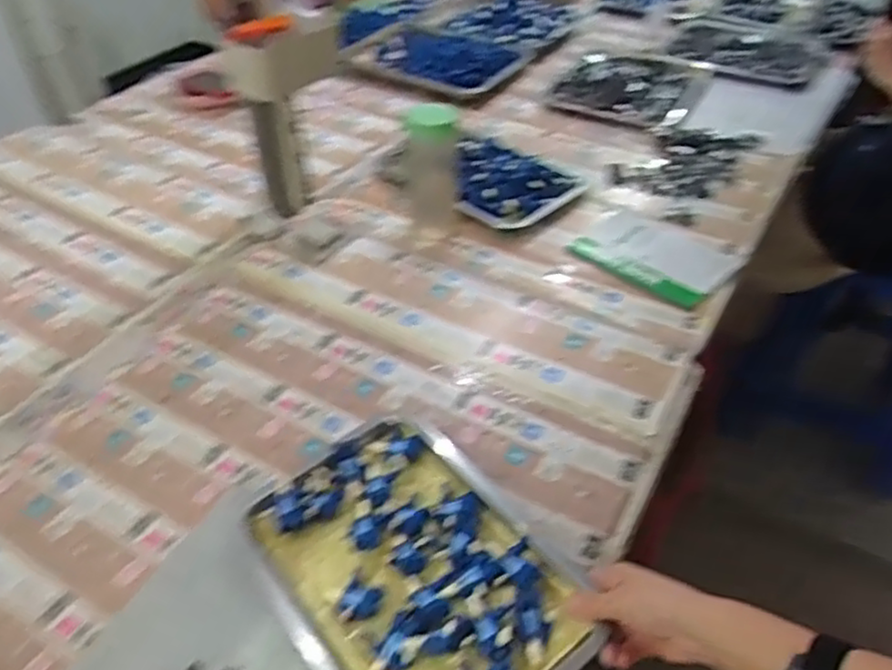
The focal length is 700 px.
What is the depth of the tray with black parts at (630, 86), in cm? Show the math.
Endpoints: (563, 74), (697, 102)
Actual size ≈ 27.0 cm
Size in the image = sqrt((697 - 563)^2 + (102 - 74)^2) = 137 px
Distance from the camera = focal length * actual size / size in the image = 700 * 27.0 / 137 = 138.0 cm
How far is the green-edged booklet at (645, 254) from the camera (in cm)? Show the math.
Endpoints: (594, 223), (721, 286)
Actual size ≈ 20.0 cm
Size in the image = sqrt((721 - 594)^2 + (286 - 223)^2) = 142 px
Distance from the camera = focal length * actual size / size in the image = 700 * 20.0 / 142 = 98.6 cm
